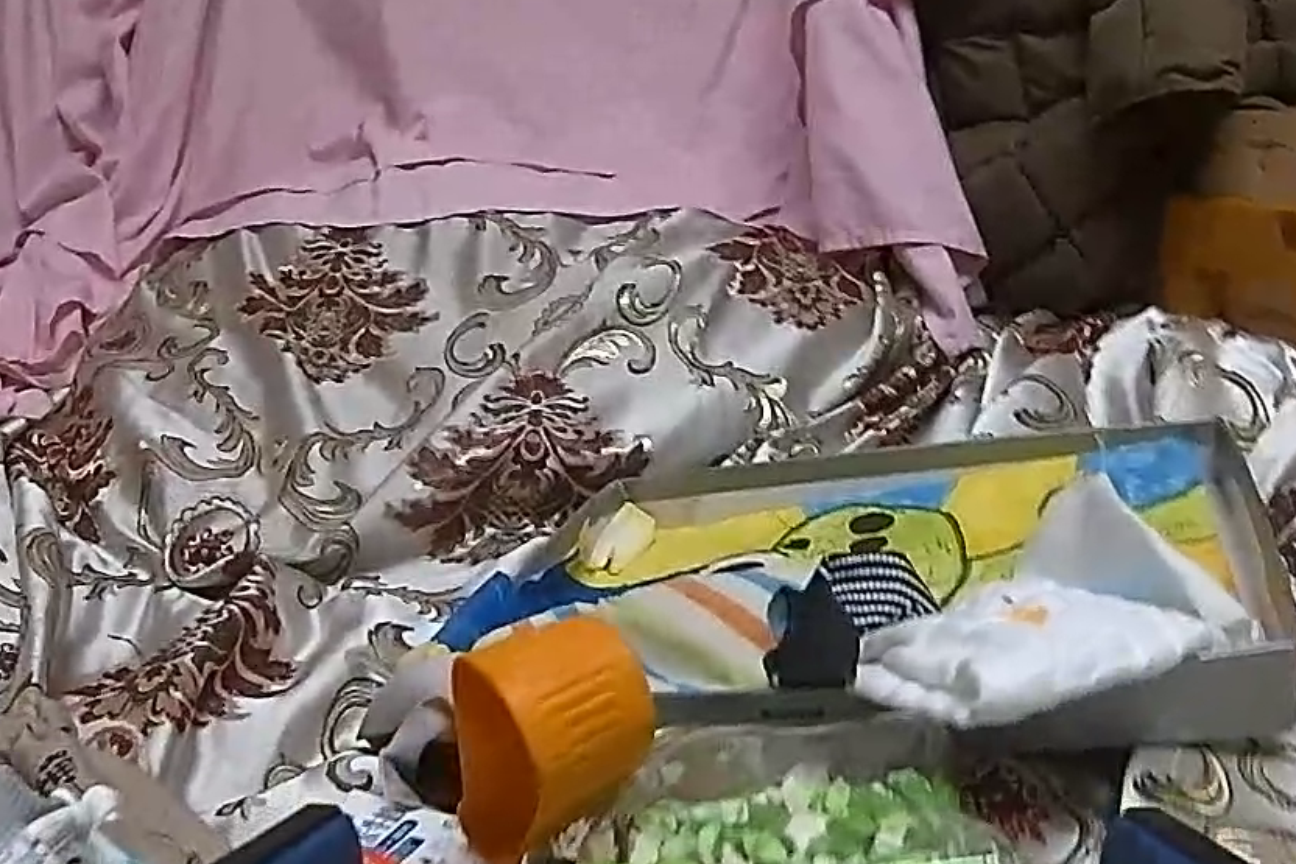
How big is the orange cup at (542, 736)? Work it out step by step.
Real size ~ 5.6 cm
Opposite edges: (476, 647), (596, 810)
Apparent size = sqrt((596 - 476)**2 + (810 - 647)**2) = 202 px
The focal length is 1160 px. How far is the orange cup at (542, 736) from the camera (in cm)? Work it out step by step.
Distance from the camera = focal length * real size / apparent size = 1160 * 5.6 / 202 = 32.2 cm
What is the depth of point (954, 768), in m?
0.345
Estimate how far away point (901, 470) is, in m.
0.653
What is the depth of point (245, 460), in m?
0.703
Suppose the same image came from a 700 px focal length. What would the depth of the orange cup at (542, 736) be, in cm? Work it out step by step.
Distance from the camera = focal length * real size / apparent size = 700 * 5.6 / 202 = 19.4 cm
